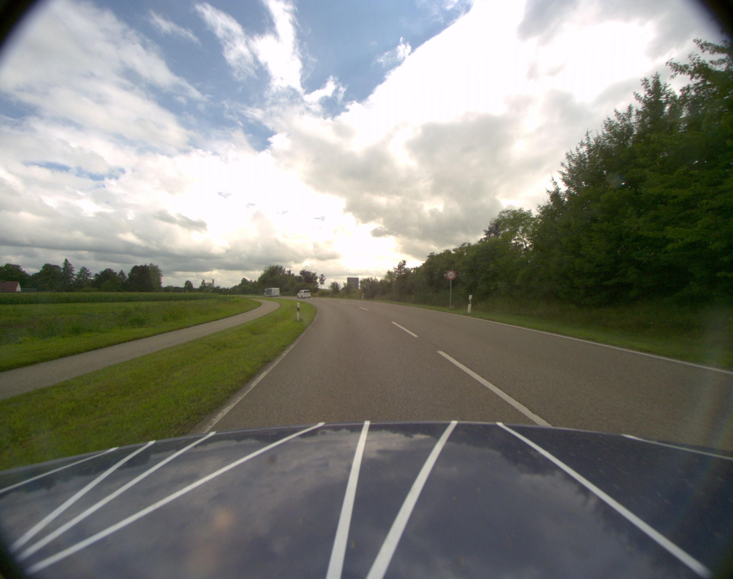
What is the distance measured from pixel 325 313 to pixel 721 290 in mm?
18410

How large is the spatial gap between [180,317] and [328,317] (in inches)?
348

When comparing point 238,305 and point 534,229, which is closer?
point 534,229

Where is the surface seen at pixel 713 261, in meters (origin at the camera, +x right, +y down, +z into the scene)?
(10.25, -0.91, 7.64)

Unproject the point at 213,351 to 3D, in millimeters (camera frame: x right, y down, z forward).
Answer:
(-4995, 1911, 8344)

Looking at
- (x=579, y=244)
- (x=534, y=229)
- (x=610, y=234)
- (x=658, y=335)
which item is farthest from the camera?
(x=534, y=229)

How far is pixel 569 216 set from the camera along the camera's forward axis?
11.5 m

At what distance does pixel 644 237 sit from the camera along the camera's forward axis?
7.56 meters

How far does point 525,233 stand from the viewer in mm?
15437

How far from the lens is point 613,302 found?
10.5 metres

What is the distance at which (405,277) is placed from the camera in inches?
1314

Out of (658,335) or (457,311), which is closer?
(658,335)

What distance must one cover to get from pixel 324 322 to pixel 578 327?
11190mm

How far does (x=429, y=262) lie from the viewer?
84.8 ft

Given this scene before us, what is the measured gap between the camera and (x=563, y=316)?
37.6 feet

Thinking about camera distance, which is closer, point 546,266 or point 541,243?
point 546,266

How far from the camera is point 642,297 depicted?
10.2 m

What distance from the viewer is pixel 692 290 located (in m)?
8.29

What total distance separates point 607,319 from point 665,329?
1792mm

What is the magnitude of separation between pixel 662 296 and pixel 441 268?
47.2ft

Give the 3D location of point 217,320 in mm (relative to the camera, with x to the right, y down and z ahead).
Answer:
(-9830, 1840, 16832)

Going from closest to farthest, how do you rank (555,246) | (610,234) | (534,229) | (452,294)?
(610,234) < (555,246) < (534,229) < (452,294)

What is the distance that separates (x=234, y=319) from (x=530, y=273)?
18.7 metres
